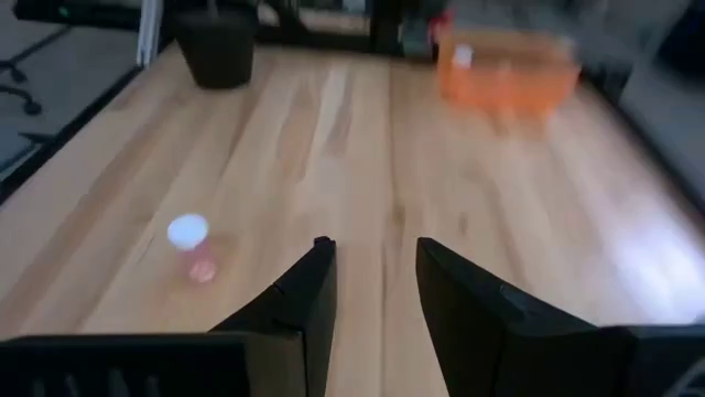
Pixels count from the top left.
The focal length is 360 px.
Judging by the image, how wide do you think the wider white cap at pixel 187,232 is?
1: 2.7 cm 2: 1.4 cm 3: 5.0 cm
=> 1
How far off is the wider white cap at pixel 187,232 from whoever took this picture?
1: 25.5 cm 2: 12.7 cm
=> 1
